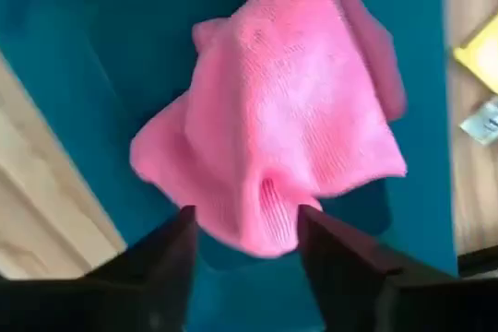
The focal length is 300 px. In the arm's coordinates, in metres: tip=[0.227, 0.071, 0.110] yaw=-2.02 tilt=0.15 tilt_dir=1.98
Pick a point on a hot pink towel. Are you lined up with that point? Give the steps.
Hot pink towel: pixel (280, 120)
Going straight down, the gripper lands at: (251, 176)
Error right in the picture ≈ 0.012 m
Error up in the picture ≈ 0.024 m
Picture right, in the arm's axes = (cos(yaw), sin(yaw)) = (cos(-2.02), sin(-2.02)) = (-0.434, -0.901)
Picture up, in the arm's axes = (-sin(yaw), cos(yaw)) = (0.901, -0.434)
Move = error right × picture right + error up × picture up = 0.012 × (-0.434, -0.901) + 0.024 × (0.901, -0.434) = (0.016, -0.021) m
New position = tip + move = (0.227, 0.071) + (0.016, -0.021) = (0.243, 0.050) m
Length of the move = √(0.016² + (-0.021)²) = 0.026 m
Lined up (within 0.02 m)? 0.026 ≥ 0.02, so no
